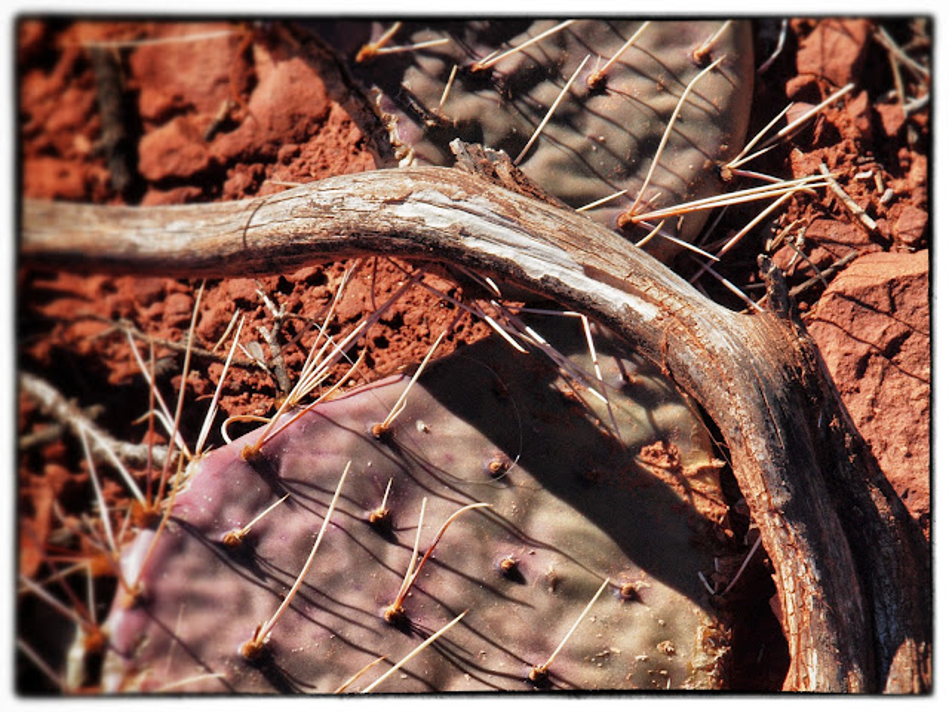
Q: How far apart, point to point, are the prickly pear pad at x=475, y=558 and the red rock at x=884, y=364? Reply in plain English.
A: The estimated distance from the red rock at x=884, y=364 to the prickly pear pad at x=475, y=558 is 3.5 in.
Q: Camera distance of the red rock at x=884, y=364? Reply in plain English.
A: The red rock at x=884, y=364 has a depth from the camera of 7.9 in.
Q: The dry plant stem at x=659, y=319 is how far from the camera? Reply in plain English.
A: The camera's distance to the dry plant stem at x=659, y=319 comes out to 7.2 in.
